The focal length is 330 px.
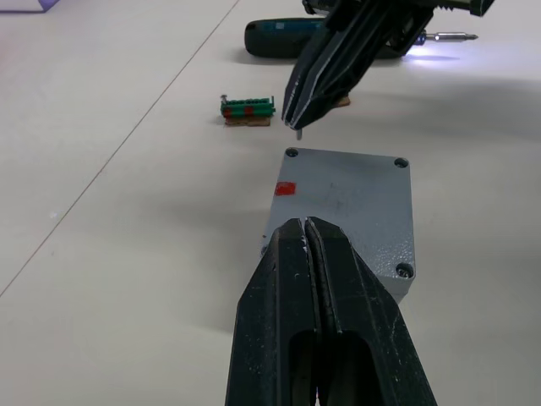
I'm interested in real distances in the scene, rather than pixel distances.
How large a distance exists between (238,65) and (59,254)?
0.245 m

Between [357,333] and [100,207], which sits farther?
[100,207]

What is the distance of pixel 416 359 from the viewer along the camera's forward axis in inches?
2.15

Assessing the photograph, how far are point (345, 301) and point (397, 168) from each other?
0.411ft

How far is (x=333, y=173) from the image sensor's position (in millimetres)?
171

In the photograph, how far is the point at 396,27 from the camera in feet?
0.527

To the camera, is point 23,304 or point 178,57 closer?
point 23,304

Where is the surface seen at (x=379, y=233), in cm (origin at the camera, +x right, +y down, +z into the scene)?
(4.9, 1.5, 15.1)

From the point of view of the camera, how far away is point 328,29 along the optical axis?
0.158 metres

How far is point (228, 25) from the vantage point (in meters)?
0.409

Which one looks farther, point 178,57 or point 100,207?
point 178,57

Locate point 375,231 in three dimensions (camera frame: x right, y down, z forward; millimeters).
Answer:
(48, 14, 151)

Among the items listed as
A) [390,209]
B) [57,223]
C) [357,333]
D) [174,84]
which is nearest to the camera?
[357,333]

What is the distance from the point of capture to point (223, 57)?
1.208ft

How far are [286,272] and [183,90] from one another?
12.28 inches

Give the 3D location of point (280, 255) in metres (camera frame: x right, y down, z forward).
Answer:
(0.002, 0.012, 0.072)

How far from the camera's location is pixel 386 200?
161 mm

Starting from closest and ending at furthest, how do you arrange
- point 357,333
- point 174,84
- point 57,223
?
1. point 357,333
2. point 57,223
3. point 174,84

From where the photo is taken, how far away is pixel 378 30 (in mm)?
156

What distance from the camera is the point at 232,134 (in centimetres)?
29.2

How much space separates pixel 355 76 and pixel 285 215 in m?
0.076

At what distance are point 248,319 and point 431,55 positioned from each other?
36.3 centimetres

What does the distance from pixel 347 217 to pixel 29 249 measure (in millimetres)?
225
